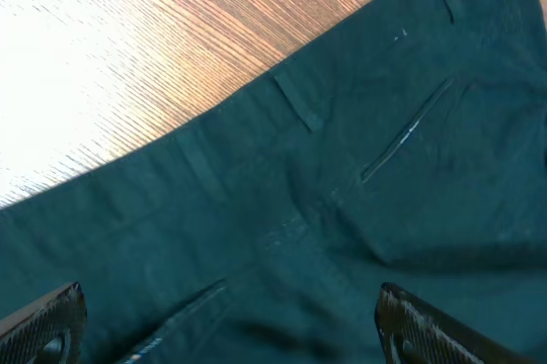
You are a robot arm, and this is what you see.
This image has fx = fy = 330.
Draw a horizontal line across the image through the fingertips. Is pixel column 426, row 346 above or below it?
Below
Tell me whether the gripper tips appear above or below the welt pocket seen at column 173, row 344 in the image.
Above
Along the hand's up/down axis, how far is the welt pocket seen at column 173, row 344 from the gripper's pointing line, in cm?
Down: 10.8 centimeters
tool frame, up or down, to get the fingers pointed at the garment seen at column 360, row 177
Down
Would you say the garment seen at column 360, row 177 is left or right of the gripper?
Right
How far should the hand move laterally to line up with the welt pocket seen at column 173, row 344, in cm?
Left: 3.7 centimeters
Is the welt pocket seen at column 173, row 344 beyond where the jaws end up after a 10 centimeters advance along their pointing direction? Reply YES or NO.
NO
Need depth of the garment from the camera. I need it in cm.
24.4 centimeters
